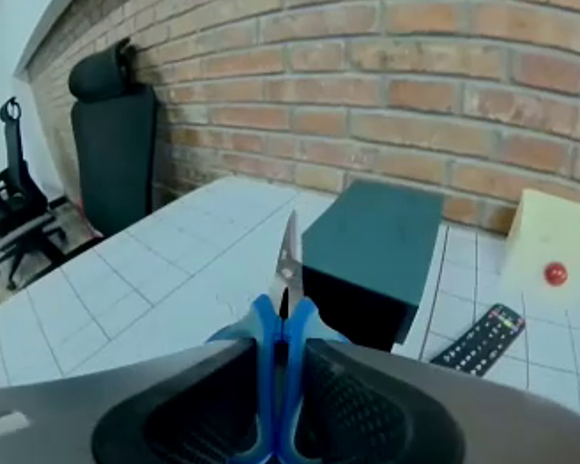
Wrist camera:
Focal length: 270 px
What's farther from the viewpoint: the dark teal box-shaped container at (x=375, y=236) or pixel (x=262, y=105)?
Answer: pixel (x=262, y=105)
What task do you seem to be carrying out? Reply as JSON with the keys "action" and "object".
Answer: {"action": "holding or moving", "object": "blue-handled scissors"}
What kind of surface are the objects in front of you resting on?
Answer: They are resting on a white tabletop marked with a grid of dark lines.
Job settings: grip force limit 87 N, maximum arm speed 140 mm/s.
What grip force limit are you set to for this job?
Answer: The grip force limit is 87 N.
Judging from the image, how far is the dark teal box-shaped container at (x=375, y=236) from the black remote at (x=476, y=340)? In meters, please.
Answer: 0.159 metres
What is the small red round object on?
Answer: The small red round object is on the pale yellow sheet.
